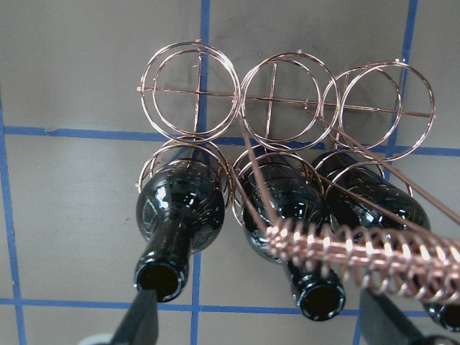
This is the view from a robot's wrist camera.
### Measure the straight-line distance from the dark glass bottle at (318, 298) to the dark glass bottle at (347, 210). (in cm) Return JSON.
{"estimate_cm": 12.8}

